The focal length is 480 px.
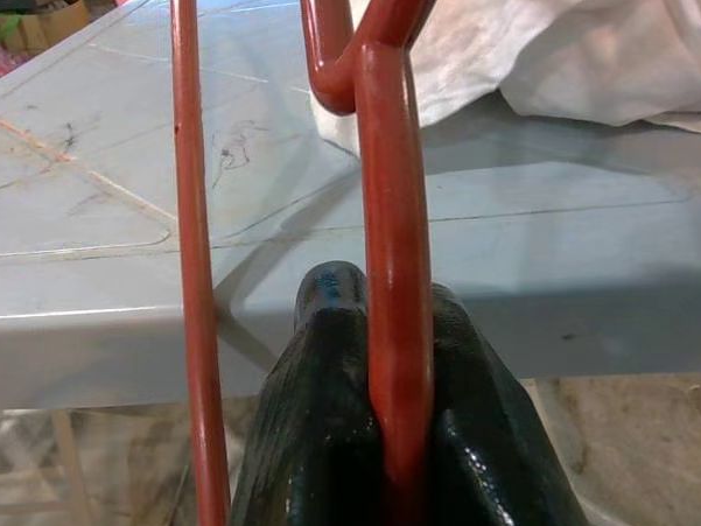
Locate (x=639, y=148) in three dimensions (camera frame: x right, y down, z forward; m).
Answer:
(0.093, -0.037, 0.151)

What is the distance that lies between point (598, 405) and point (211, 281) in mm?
971

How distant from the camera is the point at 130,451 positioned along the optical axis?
3.032 ft

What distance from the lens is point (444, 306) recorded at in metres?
0.08

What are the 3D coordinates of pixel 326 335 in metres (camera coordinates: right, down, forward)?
(-0.003, 0.010, 0.067)

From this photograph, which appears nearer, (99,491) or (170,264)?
(170,264)

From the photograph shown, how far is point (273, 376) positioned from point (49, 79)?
0.31 metres

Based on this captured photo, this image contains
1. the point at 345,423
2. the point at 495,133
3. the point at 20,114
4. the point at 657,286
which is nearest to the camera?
the point at 345,423

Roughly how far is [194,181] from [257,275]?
4.4cm

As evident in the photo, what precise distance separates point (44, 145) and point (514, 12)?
0.19 m

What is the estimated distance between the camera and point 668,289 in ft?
0.36

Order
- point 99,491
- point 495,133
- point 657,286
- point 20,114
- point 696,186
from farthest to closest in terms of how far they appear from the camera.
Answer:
point 99,491
point 20,114
point 495,133
point 696,186
point 657,286

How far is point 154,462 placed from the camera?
0.90 meters

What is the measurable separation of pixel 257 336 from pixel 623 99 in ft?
0.43

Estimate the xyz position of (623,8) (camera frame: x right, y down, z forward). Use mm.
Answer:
(73, -68, 125)

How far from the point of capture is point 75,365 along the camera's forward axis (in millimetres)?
127

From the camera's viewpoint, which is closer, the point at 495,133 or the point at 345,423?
the point at 345,423

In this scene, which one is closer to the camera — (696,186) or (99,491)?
(696,186)

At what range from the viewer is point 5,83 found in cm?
30.8

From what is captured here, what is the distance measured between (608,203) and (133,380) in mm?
142

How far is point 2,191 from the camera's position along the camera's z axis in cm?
17.4

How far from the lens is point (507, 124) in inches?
6.71

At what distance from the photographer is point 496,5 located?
0.13m
